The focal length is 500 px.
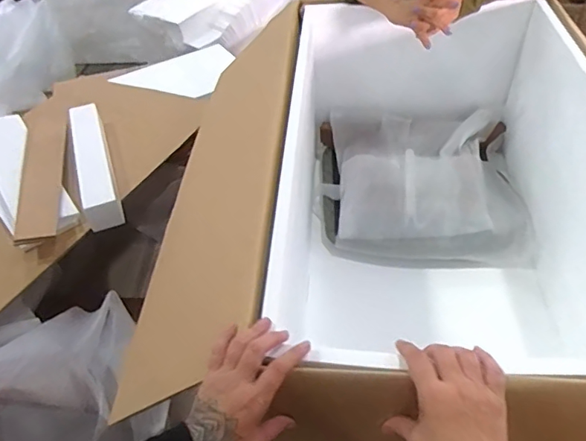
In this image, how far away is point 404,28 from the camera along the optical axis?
118.6 centimetres

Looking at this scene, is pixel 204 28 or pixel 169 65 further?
pixel 204 28

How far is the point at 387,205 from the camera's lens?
1.185 metres

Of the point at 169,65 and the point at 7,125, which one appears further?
the point at 169,65

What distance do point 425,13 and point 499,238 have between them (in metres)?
0.525

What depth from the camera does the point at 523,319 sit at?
1.080 m

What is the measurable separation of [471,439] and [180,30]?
247.8cm

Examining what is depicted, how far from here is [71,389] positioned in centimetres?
76.4

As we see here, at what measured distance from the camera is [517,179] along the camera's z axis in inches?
50.00

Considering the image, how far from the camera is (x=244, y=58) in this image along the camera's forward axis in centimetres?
130.2

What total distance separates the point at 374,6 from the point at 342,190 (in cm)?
43.8

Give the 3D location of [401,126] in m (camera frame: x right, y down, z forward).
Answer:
(0.291, -0.251, 1.327)

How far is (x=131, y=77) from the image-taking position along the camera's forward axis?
1551 millimetres

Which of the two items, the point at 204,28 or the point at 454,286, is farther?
the point at 204,28

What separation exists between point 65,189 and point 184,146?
11.97 inches

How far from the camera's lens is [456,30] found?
117.1 cm

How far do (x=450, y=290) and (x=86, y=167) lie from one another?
0.863 m

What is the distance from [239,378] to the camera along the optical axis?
517 mm

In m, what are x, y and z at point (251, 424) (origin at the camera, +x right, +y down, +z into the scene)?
(-0.041, 0.202, 0.493)

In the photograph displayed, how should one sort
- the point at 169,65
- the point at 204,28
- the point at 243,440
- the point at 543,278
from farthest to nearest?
the point at 204,28
the point at 169,65
the point at 543,278
the point at 243,440

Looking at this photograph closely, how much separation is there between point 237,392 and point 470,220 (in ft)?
2.629

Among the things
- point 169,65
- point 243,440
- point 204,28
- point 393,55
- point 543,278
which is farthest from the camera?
point 204,28

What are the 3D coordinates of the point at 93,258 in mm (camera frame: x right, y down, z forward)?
(-487, 93, 1211)
